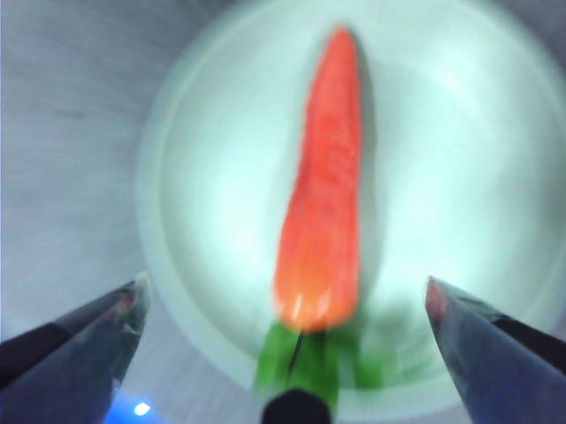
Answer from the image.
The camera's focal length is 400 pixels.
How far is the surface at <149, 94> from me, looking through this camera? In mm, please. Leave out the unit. 231
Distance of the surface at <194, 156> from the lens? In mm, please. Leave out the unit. 226
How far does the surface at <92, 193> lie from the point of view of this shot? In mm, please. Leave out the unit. 246
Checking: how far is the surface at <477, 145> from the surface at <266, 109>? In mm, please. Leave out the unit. 107
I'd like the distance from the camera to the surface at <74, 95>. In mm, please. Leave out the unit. 244
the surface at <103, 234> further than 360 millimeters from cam No.
